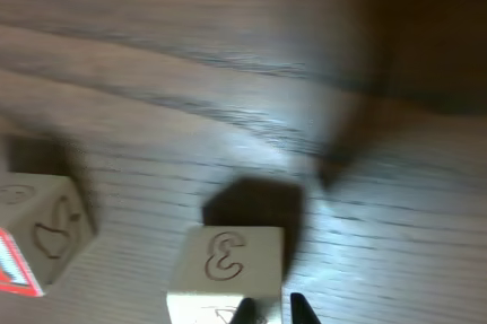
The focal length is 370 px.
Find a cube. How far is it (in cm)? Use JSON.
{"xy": [229, 260], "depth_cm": 10.6}
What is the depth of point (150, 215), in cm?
13.0
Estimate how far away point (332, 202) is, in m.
0.109
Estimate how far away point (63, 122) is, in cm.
11.7
